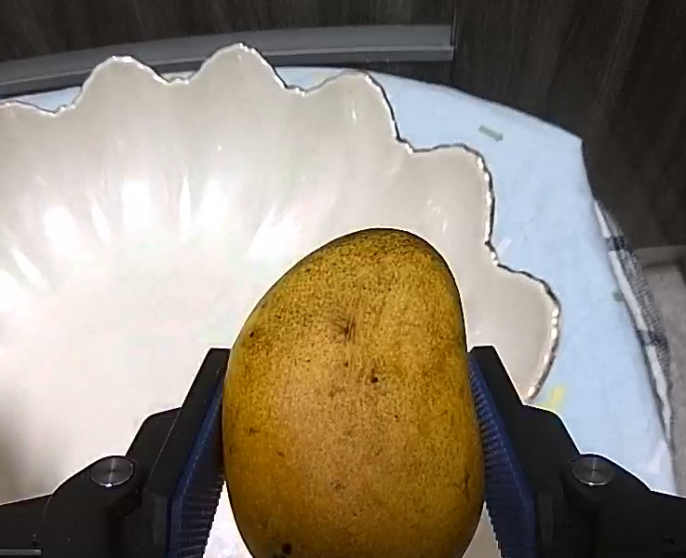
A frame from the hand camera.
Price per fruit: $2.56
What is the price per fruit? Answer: The price per fruit is $2.56.
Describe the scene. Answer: A gripper with two black jaws and blue ridged pads holds a yellow-brown, speckled mango. Below it is a large, shiny cream dish with a scalloped, dark-trimmed edge, resting on a light blue surface. Dark panelling is visible in the background.
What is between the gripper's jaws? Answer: A mango
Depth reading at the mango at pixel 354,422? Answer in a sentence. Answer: Looking through the camera, the mango at pixel 354,422 is about 0.09 meters away.
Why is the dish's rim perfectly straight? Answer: The dish's rim isn't straight; it is wavy and scalloped.
